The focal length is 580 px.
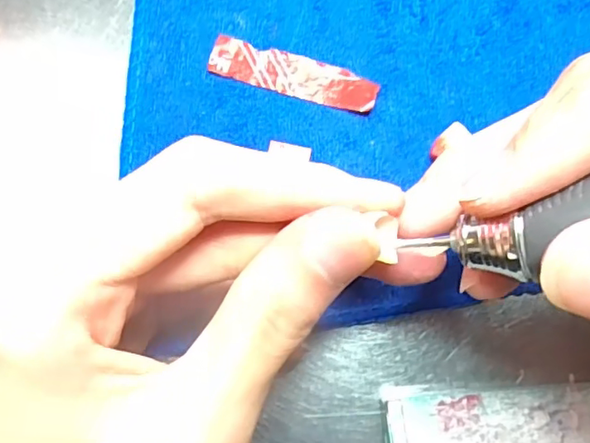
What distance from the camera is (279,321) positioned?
12.3 centimetres

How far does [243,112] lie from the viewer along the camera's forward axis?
197mm

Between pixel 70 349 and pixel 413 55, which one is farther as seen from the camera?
pixel 413 55

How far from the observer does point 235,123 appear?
0.197 meters

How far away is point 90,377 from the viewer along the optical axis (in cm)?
11.7

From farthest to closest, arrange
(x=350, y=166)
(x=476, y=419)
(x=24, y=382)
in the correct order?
1. (x=350, y=166)
2. (x=476, y=419)
3. (x=24, y=382)

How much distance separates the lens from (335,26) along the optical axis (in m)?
0.201

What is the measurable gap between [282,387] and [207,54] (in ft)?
0.379

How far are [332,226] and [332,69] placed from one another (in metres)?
0.095

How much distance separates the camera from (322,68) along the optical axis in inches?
7.78

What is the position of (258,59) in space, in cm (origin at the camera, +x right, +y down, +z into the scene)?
(-1.3, -5.6, 20.0)

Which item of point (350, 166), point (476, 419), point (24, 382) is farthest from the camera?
point (350, 166)

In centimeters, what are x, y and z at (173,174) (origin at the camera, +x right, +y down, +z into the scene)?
(-2.5, -1.0, 11.7)

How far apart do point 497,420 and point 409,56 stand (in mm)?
119

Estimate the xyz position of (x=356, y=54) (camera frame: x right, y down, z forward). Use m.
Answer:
(0.021, -0.058, 0.198)

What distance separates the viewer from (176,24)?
0.204 m

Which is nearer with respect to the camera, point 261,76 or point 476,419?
point 476,419

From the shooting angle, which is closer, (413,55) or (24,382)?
(24,382)

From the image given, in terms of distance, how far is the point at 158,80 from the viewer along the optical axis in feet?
0.660

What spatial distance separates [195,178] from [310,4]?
112 millimetres

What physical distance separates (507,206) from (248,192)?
0.168 feet

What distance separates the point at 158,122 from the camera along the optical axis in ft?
0.649

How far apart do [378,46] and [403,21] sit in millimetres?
13
